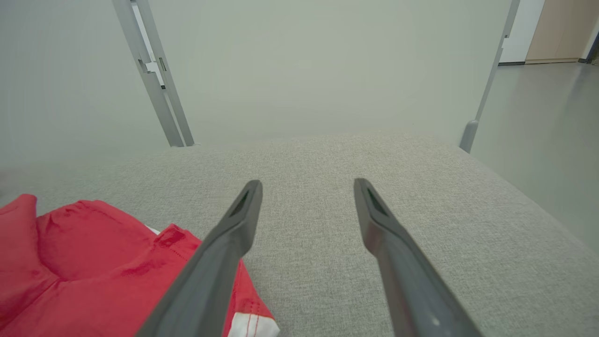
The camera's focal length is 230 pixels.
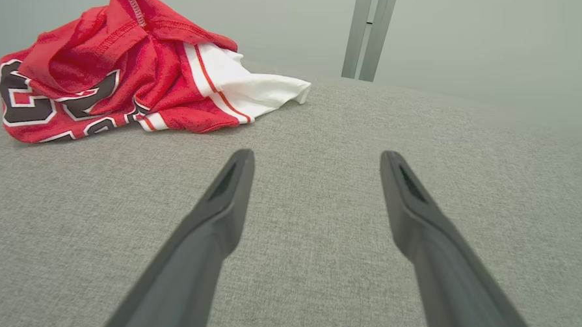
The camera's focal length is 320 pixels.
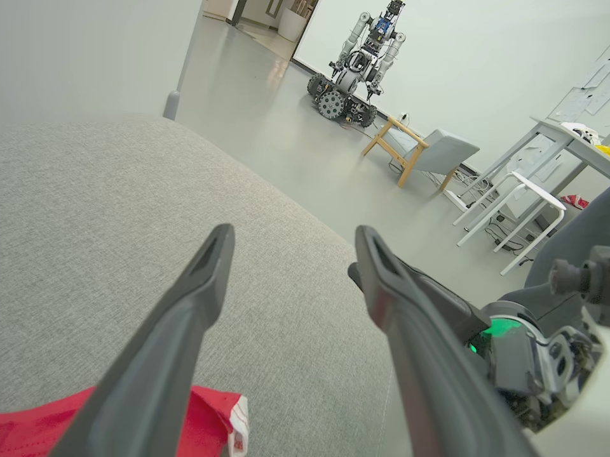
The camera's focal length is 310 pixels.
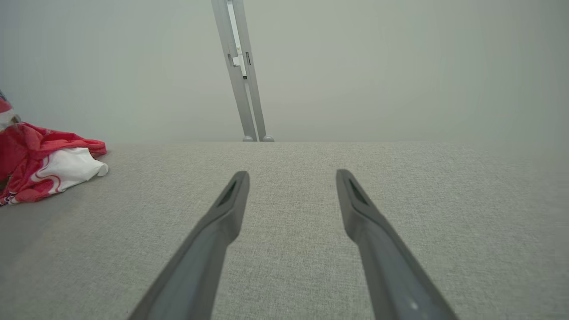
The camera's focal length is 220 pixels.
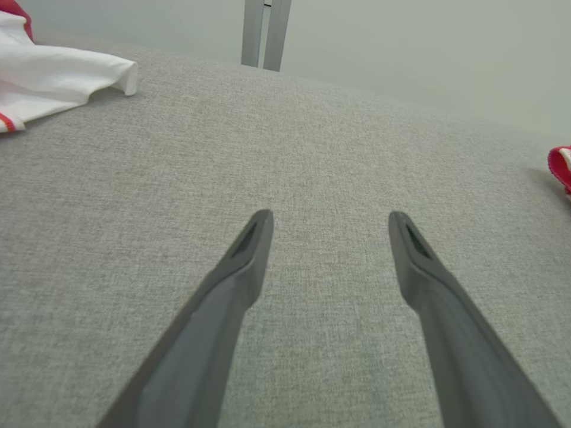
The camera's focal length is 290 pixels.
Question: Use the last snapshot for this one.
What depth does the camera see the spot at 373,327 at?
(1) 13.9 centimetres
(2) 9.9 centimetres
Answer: 1

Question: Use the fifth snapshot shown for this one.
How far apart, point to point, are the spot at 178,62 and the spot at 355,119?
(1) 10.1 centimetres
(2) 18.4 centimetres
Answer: 2

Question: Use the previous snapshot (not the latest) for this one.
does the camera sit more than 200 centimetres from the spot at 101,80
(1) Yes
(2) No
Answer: 2

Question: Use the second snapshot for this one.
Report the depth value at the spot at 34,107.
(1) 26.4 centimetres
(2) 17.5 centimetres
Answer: 1

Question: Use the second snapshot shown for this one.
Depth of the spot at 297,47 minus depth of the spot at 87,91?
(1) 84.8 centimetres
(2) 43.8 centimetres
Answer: 2

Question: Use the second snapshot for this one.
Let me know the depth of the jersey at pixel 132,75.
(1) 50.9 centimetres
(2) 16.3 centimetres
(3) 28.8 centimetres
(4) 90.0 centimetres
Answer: 3

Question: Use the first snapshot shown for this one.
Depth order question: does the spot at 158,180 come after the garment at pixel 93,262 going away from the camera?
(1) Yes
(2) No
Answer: 1

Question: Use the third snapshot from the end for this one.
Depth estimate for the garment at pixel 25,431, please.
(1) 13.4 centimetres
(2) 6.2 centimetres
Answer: 1

